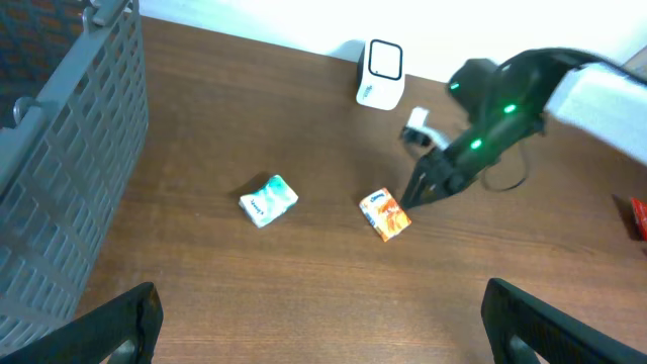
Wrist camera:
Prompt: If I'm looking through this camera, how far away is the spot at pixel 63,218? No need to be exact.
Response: ~29 cm

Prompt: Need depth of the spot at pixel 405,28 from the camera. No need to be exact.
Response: ~69 cm

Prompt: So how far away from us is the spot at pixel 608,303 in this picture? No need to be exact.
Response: ~59 cm

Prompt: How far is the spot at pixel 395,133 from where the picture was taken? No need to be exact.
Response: ~67 cm

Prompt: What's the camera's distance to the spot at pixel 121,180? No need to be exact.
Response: ~43 cm

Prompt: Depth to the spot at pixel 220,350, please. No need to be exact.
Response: ~40 cm

